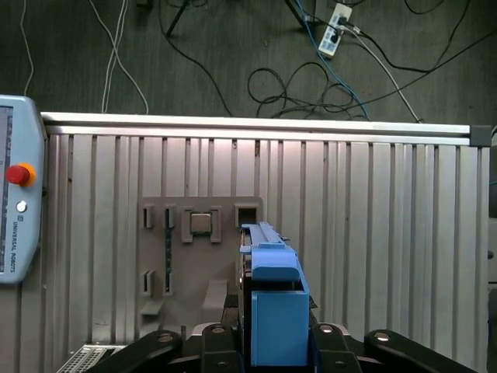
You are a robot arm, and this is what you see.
1. Width across the small square chip, please. Report lengths in inches.
about 1.3 inches
2. Which object lies further away from the lens, the small square chip or the disk?
the small square chip
3. Please tell me the depth of the red button as seen from the camera. Report lengths in inches.
about 18.1 inches
